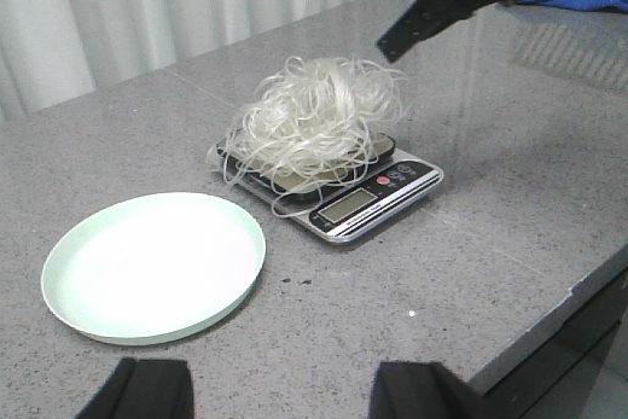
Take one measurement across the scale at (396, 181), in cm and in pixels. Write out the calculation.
Actual span ≈ 15.8 cm
Edge pixels: (280, 211), (441, 171)
Apparent span = √((441 − 280)² + (211 − 171)²) = 166 px
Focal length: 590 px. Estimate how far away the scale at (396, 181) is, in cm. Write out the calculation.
Depth = focal length × actual span ÷ apparent span = 590 × 15.8 ÷ 166 = 56.2 cm
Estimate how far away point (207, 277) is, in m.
0.49
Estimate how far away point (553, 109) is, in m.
0.68
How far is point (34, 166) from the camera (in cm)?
66.3
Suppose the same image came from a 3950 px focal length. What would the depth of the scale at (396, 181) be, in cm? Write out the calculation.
Depth = focal length × actual span ÷ apparent span = 3950 × 15.8 ÷ 166 = 376.0 cm
